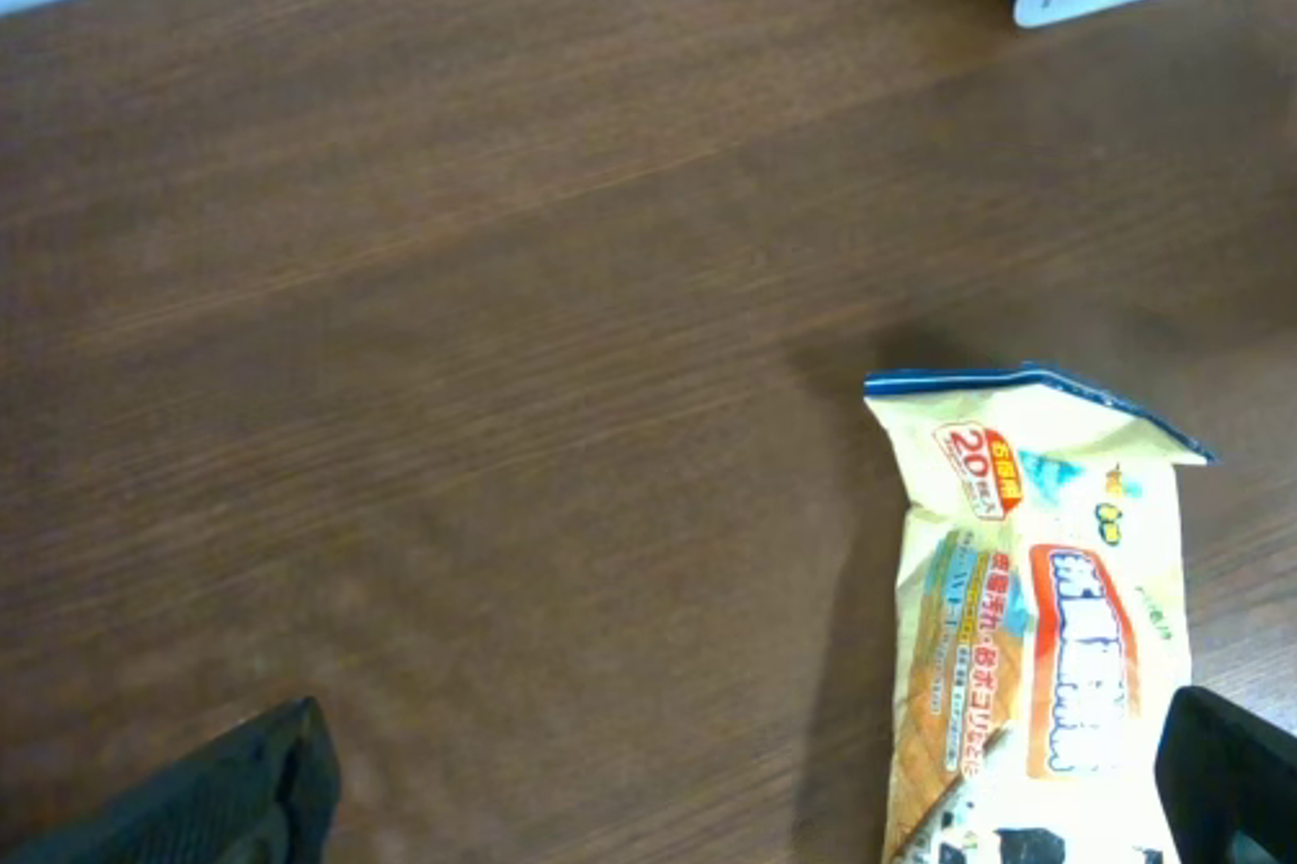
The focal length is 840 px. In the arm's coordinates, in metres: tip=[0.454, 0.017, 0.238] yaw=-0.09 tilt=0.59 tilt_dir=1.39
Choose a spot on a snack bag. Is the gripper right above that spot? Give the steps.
Snack bag: at (1045, 658)
Where the gripper would land: (714, 605)
Gap right in the picture: about 0.116 m
Gap up in the picture: about -0.015 m
Picture right, in the arm's axes = (cos(yaw), sin(yaw)) = (cos(-0.09), sin(-0.09)) = (0.996, -0.090)
Picture up, in the arm's axes = (-sin(yaw), cos(yaw)) = (0.090, 0.996)
Move = gap right * picture right + gap up * picture up = 0.116 * (0.996, -0.090) + (-0.015) * (0.090, 0.996) = (0.114, -0.025) m
Target = tip + move = (0.454, 0.017) + (0.114, -0.025) = (0.568, -0.008) m
Distance to move = sqrt(0.114^2 + (-0.025)^2) = 0.117 m
Lined up (within 0.02 m)? 0.117 >= 0.02, so no
